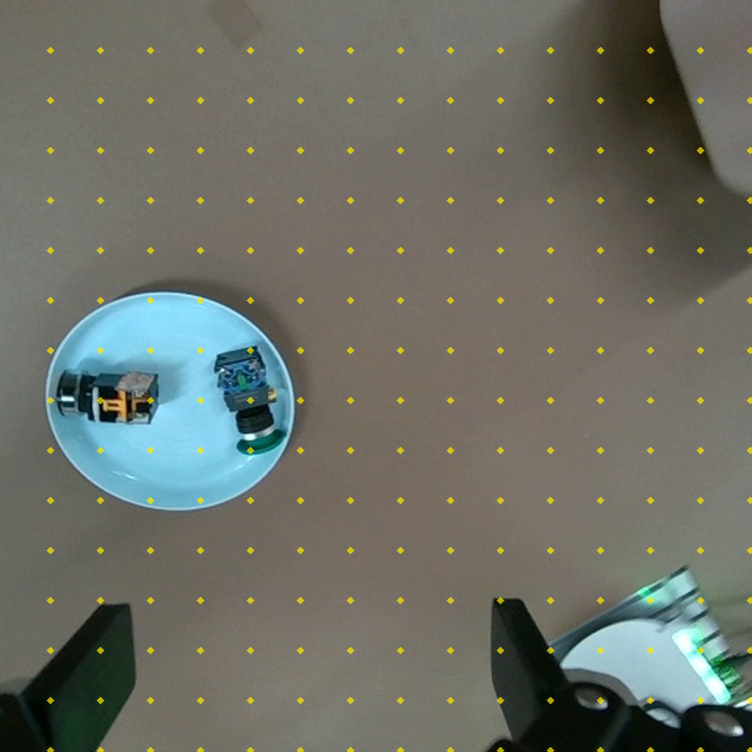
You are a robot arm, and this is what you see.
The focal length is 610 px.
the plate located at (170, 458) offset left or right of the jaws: 143 mm left
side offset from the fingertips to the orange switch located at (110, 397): 168 mm left
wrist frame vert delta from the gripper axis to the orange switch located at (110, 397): 27 mm up
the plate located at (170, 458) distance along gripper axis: 338 mm
